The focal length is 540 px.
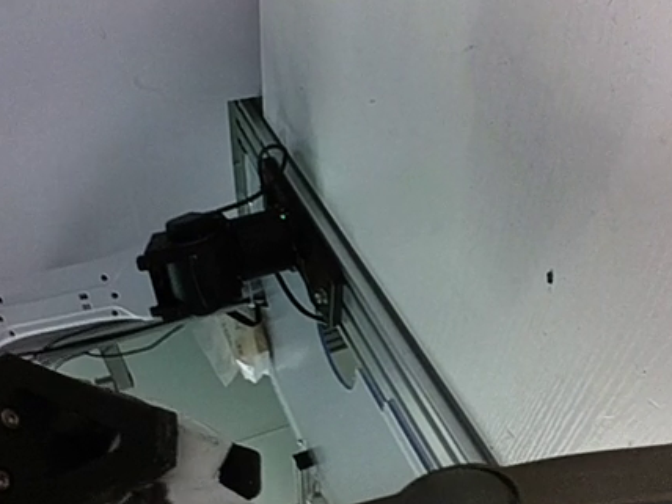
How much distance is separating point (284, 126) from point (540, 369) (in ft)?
1.296

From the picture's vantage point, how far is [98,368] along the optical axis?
0.854 meters

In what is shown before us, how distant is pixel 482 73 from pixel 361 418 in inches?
15.27

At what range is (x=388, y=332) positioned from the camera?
1.308 feet

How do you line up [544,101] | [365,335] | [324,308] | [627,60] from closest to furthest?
1. [627,60]
2. [544,101]
3. [365,335]
4. [324,308]

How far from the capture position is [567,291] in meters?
0.218

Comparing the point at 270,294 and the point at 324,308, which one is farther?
the point at 270,294

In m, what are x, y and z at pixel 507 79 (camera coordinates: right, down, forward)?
(0.074, -0.075, 0.218)

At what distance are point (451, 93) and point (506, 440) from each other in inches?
7.76

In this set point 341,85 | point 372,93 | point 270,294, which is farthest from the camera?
point 270,294

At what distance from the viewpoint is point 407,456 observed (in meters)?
0.413

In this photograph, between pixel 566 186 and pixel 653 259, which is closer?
pixel 653 259

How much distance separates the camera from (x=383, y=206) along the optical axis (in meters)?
0.374

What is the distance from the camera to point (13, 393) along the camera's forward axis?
153 millimetres

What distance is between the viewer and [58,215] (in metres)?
0.616

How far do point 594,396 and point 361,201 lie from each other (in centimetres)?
24.1

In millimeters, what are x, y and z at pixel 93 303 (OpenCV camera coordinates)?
(-222, 48, 461)

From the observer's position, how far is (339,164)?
43.2 centimetres

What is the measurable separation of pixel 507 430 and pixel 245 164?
462mm

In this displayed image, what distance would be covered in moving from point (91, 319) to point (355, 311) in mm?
243

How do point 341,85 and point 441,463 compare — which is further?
point 341,85

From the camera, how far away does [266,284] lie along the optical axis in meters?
0.795

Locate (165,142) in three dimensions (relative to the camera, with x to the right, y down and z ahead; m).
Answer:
(-0.202, -0.130, 0.611)
